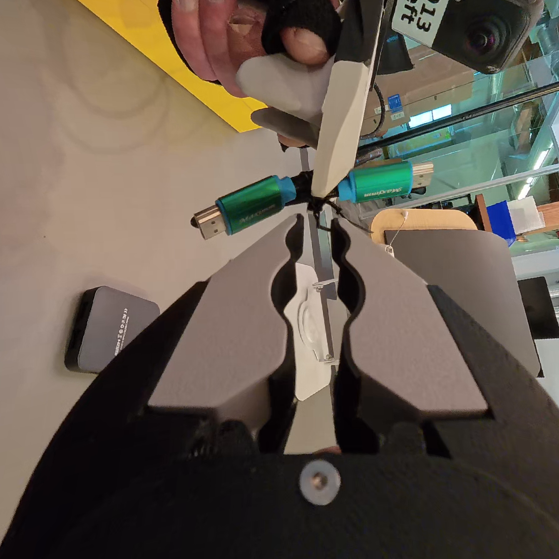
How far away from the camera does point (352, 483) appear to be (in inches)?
2.03

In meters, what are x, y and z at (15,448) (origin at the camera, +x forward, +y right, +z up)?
(0.224, -0.150, -0.095)

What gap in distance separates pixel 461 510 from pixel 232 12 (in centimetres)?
21.2

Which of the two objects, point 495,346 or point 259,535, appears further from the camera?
point 495,346

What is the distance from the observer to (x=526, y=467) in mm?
54

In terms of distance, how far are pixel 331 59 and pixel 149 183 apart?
0.826 feet

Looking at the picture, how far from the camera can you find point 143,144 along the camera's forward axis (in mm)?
342

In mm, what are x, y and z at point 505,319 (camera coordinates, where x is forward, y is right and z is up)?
(589, 425, -72)

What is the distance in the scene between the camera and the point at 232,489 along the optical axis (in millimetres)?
53

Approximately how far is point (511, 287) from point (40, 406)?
749 mm

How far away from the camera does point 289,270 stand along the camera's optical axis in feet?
0.338

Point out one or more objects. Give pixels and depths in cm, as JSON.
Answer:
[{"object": "flat grey switch", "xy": [108, 328], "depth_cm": 26.9}]

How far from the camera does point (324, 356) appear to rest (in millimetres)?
648

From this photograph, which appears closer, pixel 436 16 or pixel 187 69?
pixel 436 16

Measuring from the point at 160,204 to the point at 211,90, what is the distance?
0.575 ft

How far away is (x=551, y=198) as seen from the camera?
3631mm

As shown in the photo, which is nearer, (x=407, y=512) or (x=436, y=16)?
(x=407, y=512)

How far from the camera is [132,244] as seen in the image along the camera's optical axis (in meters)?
0.315
